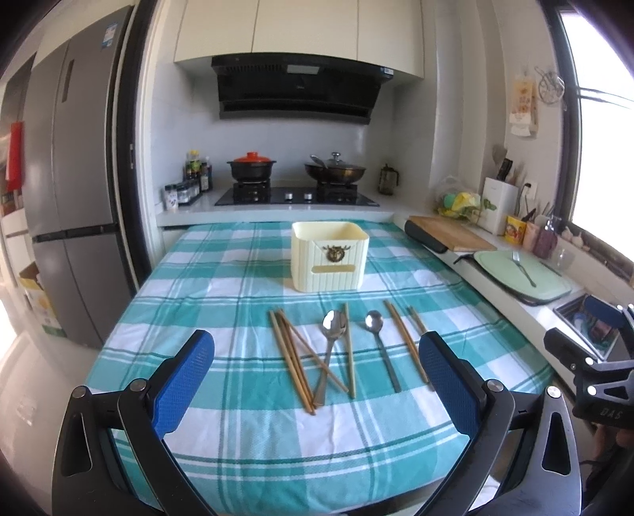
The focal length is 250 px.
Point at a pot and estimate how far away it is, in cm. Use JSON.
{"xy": [335, 171], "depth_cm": 107.8}
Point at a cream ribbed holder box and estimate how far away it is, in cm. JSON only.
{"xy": [329, 253], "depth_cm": 50.3}
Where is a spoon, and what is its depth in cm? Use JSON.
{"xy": [373, 319], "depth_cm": 43.8}
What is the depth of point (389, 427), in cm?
25.5
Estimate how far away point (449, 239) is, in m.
0.688
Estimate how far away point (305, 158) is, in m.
1.402
